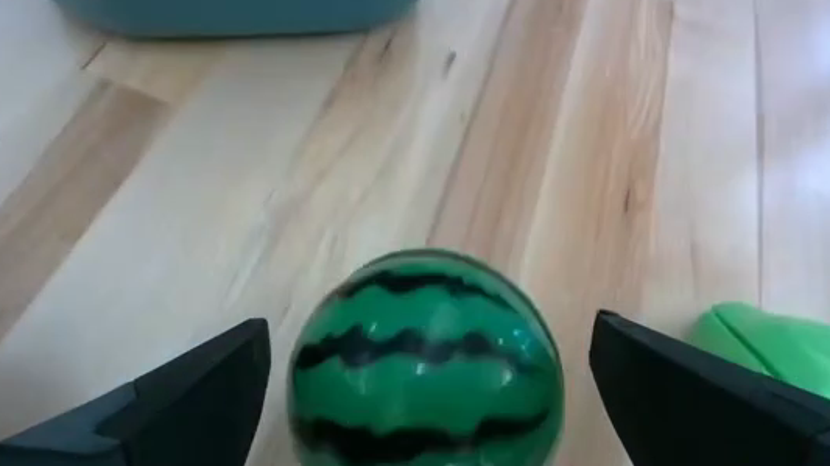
<question>Is the striped green watermelon less than 1 cm from the gripper's fingertips?</question>
<answer>no</answer>
